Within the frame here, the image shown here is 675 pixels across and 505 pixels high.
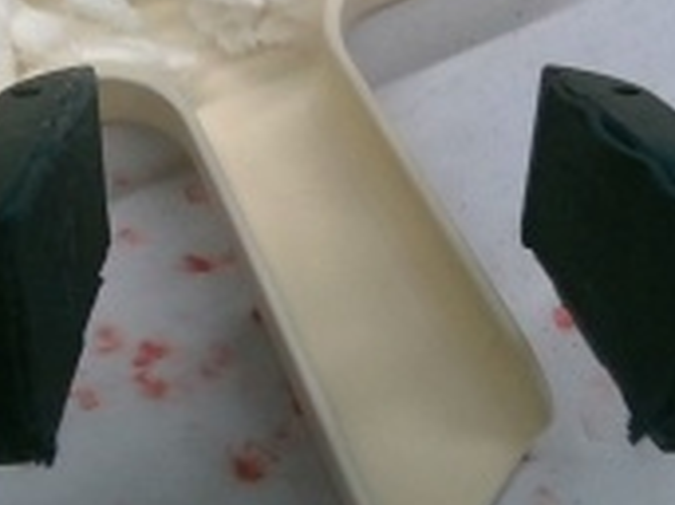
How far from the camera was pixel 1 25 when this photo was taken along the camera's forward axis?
124mm

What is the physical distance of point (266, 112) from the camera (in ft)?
0.459

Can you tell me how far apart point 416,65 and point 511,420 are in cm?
5.9

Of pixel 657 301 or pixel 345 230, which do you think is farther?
pixel 345 230

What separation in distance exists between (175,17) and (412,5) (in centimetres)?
4.1

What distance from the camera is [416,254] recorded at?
0.133 m

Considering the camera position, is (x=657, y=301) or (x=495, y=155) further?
(x=495, y=155)

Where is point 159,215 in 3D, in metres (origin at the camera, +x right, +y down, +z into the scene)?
(-0.028, -0.006, 0.134)

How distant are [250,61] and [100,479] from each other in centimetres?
7.0

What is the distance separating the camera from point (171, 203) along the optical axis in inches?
5.31

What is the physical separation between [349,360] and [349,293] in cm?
1.0

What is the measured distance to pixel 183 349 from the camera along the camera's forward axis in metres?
0.128

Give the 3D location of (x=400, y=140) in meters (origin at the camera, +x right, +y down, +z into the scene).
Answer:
(0.010, -0.018, 0.137)

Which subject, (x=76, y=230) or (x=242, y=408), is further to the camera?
(x=242, y=408)

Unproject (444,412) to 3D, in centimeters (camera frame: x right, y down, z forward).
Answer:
(1.5, 2.3, 12.6)

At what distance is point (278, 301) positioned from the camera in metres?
0.127

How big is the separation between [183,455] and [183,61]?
6.4 centimetres

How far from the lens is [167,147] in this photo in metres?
0.138

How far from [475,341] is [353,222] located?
26 mm

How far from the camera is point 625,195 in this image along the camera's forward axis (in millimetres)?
82

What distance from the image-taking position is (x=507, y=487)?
4.85 inches
